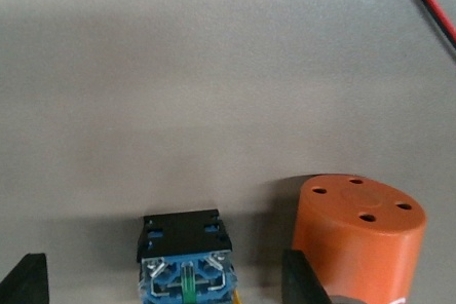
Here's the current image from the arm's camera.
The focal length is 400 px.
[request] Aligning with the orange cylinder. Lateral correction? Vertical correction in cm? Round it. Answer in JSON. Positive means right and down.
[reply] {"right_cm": 7, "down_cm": -2}
